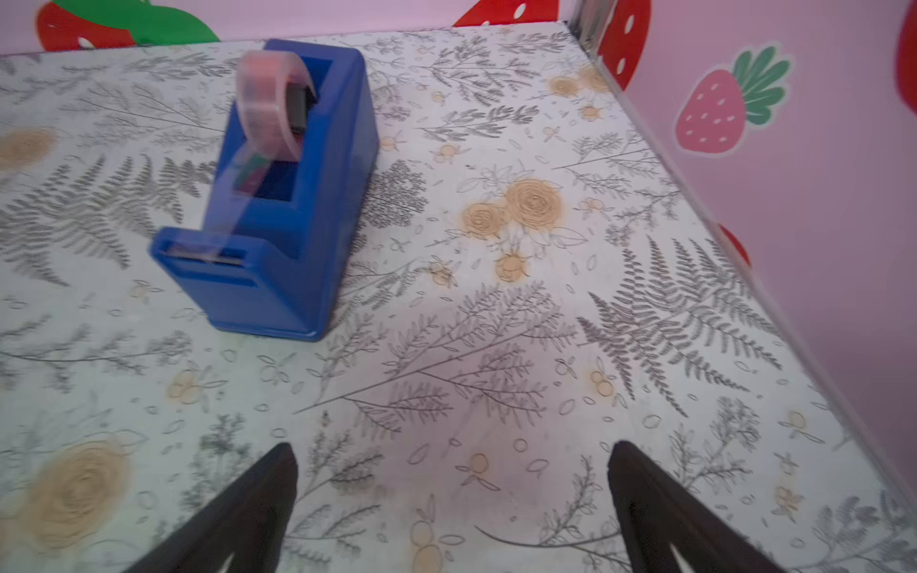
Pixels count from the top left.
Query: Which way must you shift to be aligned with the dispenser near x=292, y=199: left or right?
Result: left
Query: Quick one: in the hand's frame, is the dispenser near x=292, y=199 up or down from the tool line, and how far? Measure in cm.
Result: 5.1 cm up
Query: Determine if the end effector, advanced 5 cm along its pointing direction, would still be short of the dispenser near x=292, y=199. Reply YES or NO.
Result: YES
